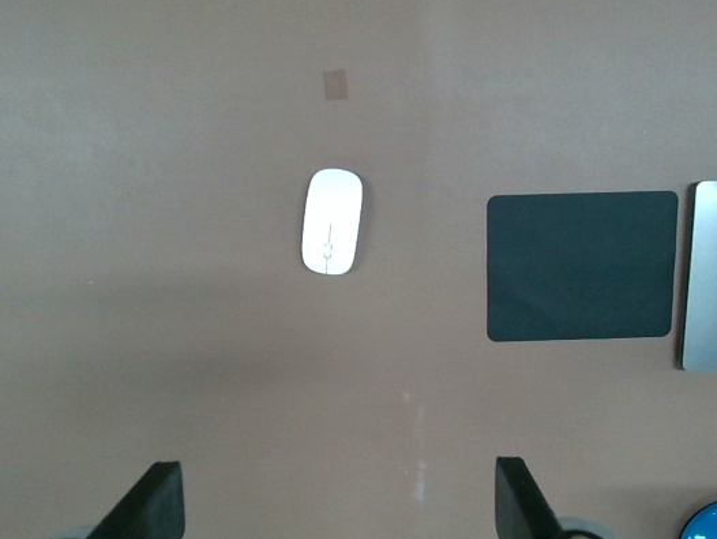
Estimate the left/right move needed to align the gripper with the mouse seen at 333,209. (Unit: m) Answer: Left: 0.035 m
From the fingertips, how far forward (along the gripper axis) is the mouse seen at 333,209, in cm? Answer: Approximately 41.1 cm
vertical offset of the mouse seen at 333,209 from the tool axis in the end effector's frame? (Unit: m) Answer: Up: 0.090 m
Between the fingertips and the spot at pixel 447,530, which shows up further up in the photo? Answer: The fingertips
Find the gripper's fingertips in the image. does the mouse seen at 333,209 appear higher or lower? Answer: Higher
